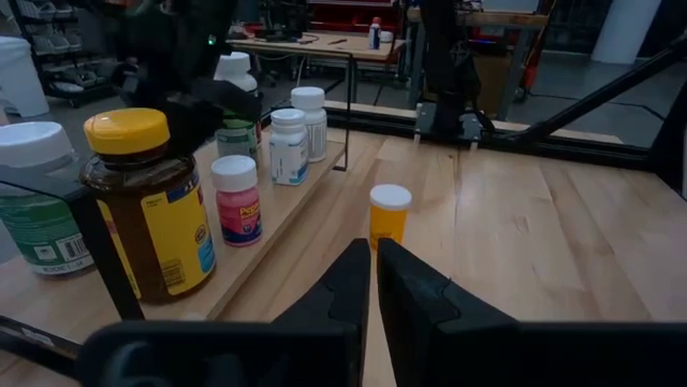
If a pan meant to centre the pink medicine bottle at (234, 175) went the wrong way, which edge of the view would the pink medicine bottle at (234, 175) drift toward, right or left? left
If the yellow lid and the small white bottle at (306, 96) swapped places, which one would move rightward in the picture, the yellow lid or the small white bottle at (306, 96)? the yellow lid
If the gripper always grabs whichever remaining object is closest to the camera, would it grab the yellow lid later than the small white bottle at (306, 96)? no
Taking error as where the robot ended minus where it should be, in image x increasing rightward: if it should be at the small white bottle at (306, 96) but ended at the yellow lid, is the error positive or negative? negative
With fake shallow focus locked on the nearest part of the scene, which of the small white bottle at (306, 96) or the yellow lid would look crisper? the yellow lid
